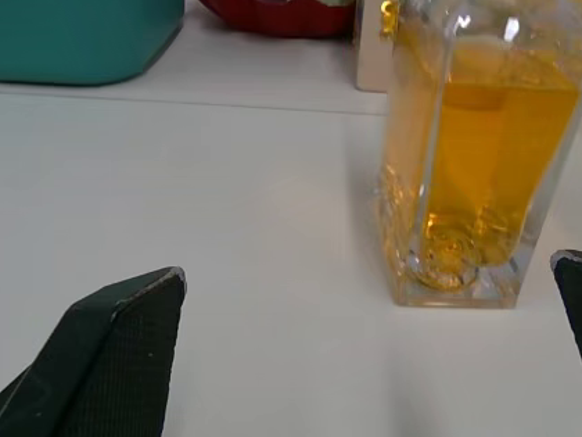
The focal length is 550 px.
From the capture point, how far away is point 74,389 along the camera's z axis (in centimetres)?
6.2

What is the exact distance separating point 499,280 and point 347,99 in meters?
0.234

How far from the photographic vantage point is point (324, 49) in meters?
0.523

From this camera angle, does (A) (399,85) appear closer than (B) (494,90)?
No

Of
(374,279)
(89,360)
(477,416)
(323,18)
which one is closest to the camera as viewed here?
(89,360)

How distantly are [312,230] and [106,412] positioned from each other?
0.201m

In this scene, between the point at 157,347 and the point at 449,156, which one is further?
the point at 449,156

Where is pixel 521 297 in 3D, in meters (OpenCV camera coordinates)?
(0.097, 0.033, 0.225)

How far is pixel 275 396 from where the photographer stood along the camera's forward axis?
0.181 meters

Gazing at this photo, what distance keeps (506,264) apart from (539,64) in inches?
3.06

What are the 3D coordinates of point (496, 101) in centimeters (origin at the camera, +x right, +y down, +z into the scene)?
(6.9, -3.9, 18.0)

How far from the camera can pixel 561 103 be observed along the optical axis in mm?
179

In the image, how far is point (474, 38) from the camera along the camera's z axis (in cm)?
17.3

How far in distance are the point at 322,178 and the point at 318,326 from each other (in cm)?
12.0

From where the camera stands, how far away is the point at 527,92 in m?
0.177

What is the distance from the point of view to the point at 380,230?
10.34 inches

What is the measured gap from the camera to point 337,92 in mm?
429

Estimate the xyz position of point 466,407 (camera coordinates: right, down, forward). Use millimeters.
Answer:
(58, 63, 177)

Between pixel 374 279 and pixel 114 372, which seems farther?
pixel 374 279

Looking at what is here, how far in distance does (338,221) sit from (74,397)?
0.217m

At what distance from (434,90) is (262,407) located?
0.391 feet

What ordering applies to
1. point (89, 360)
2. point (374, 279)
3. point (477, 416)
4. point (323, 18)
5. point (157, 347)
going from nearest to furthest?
point (89, 360), point (157, 347), point (477, 416), point (374, 279), point (323, 18)

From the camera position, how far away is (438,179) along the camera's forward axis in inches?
7.73
